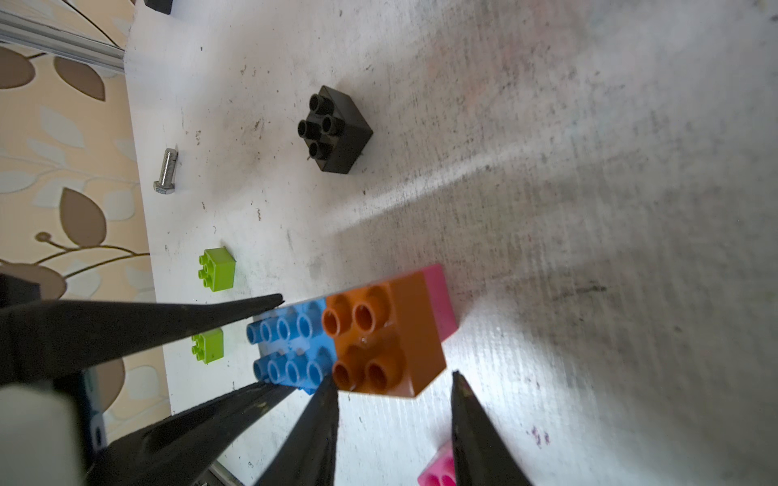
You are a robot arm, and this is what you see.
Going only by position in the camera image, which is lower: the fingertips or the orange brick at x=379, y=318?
the fingertips
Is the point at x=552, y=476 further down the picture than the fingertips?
yes
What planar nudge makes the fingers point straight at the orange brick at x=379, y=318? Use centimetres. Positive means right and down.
(-0.6, -2.6)
